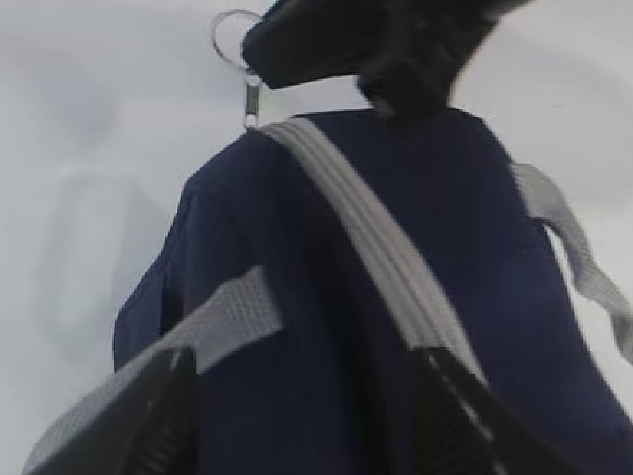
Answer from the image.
camera-to-spot at pixel (x=181, y=163) distance: 450 mm
nearer to lens (the spot at pixel (x=186, y=77) / the spot at pixel (x=535, y=459)): the spot at pixel (x=535, y=459)
spatial distance the spot at pixel (x=160, y=102) to the spot at pixel (x=186, y=77): 28 mm
estimated depth of the spot at pixel (x=534, y=461): 84 mm
the spot at pixel (x=535, y=459) distance from the spot at pixel (x=181, y=163): 389 mm
